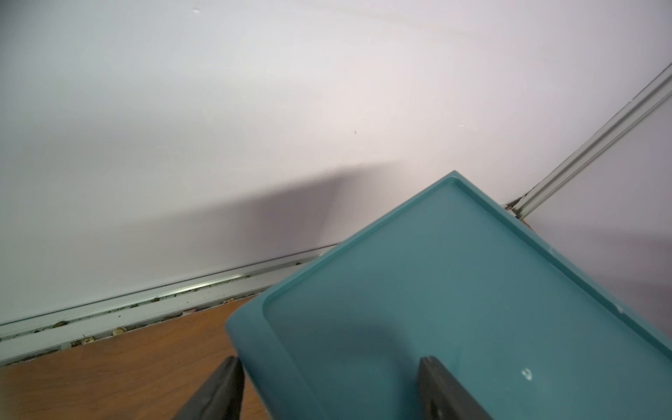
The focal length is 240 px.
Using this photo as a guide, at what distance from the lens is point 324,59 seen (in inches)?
6.71

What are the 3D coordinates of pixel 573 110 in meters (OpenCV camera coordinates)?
(0.354, -0.156, 0.350)

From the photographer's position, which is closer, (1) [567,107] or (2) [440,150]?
(2) [440,150]

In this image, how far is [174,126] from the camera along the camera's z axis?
168 millimetres

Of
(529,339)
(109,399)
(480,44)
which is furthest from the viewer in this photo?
(109,399)

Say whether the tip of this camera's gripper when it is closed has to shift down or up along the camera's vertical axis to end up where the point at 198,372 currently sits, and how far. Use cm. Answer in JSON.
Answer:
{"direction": "down", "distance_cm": 10.9}

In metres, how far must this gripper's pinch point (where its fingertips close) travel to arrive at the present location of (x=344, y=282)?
0.029

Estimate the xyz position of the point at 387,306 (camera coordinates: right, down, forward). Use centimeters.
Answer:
(2.5, 3.7, 11.1)

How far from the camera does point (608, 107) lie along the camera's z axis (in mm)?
381

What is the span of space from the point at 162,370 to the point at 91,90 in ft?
0.858

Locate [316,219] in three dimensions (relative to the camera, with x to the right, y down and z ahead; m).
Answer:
(-0.026, -0.002, 0.318)

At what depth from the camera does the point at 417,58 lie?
7.74 inches

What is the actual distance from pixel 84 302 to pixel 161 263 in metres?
0.097

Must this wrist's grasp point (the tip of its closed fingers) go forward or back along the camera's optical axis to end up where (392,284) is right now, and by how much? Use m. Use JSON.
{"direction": "forward", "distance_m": 0.023}

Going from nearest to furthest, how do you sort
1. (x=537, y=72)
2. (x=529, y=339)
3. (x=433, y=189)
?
1. (x=529, y=339)
2. (x=433, y=189)
3. (x=537, y=72)

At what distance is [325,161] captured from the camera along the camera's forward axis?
24.7 centimetres

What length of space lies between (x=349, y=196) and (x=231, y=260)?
17.7cm

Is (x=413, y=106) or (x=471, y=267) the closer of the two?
(x=471, y=267)

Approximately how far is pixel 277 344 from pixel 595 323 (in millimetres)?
171

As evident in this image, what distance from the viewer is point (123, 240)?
0.741 ft

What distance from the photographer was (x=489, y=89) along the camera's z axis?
255 mm

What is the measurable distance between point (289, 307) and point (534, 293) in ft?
0.450

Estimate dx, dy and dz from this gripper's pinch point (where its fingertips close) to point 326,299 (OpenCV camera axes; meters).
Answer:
(-0.004, -0.018, 0.011)

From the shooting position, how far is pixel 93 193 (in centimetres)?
18.1

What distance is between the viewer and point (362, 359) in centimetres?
9.5

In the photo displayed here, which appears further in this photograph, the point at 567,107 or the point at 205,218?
the point at 567,107

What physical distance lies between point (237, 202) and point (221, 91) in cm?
10.8
